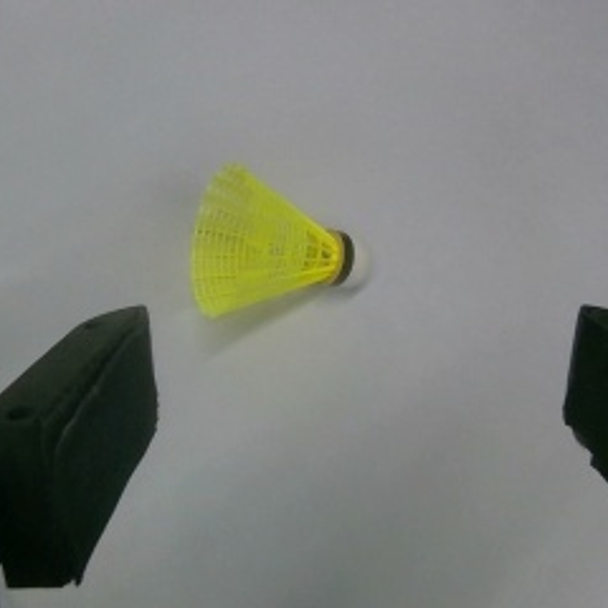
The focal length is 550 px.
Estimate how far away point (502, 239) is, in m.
0.31
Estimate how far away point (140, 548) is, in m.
0.21
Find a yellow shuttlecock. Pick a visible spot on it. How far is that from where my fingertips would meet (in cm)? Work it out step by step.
Where the fingertips would meet: at (357, 335), depth ≈ 11.2 cm
Yellow shuttlecock: at (264, 252), depth ≈ 22.0 cm
Ahead = object depth − fingertip depth = 22.0 − 11.2 = 10.8 cm
Right of the fingertips ≈ -2.7 cm
Down from the fingertips ≈ -2.7 cm
Total distance = √(ahead² + right² + down²) = √(10.8² + (-2.7)² + (-2.7)²) = 11.5 cm
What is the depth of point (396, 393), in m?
0.26
